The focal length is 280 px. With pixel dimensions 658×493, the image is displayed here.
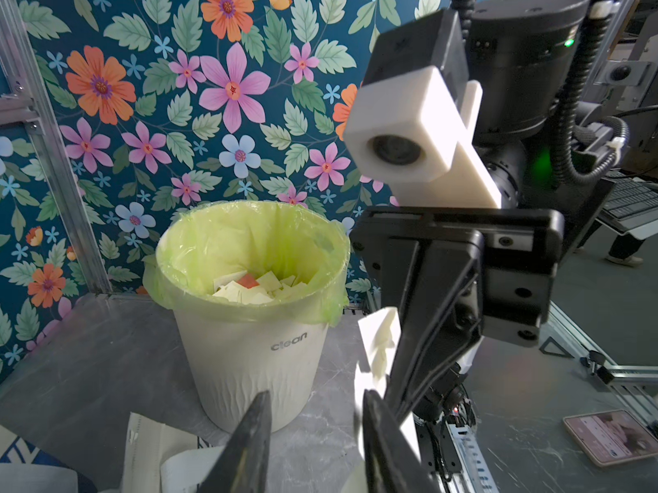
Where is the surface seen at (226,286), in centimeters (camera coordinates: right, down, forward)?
(-19.8, 7.3, 52.3)

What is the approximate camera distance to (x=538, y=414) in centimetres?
57.5

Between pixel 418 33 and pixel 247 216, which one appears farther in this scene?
pixel 247 216

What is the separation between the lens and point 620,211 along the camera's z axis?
56.2 centimetres

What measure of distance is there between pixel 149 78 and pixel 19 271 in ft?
1.397

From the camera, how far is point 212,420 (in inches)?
18.20

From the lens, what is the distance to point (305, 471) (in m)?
0.434

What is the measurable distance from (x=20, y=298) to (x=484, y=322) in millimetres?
773

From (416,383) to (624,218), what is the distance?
68.8 cm

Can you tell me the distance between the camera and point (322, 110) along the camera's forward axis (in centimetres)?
55.8

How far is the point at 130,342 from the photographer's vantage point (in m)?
0.587

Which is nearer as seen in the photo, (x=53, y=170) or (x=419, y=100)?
(x=419, y=100)

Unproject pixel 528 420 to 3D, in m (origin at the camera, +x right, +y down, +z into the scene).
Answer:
(0.398, 0.325, 0.560)

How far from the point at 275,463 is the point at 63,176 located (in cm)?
67.3

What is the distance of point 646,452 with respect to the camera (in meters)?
0.533

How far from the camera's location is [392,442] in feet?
0.228

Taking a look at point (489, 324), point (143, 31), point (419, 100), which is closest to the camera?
point (419, 100)

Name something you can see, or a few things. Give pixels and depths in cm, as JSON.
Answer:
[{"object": "green bin liner", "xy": [251, 238], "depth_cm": 52.2}, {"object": "takeout receipt", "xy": [379, 341], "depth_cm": 11.8}]
